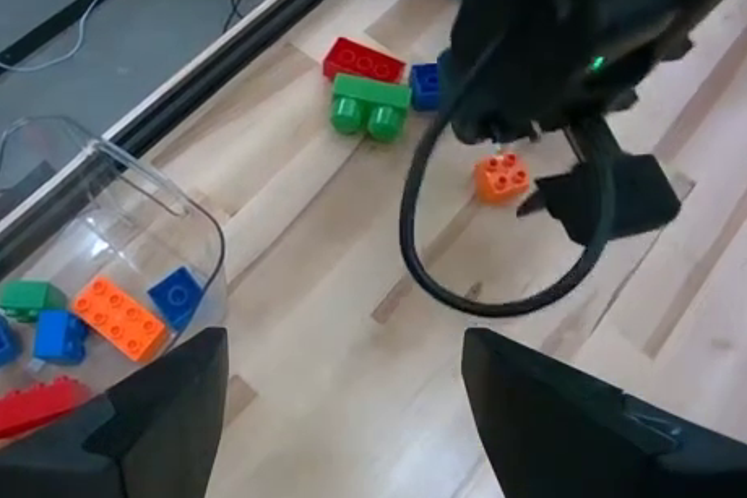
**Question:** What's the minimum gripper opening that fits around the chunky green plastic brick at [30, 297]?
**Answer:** Around 0.028 metres.

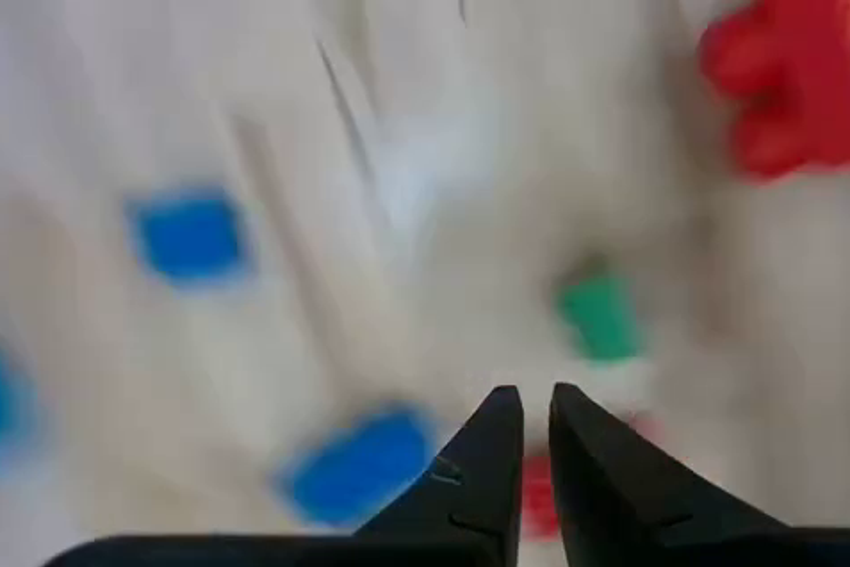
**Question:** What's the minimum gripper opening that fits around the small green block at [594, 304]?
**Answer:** Around 0.022 metres.

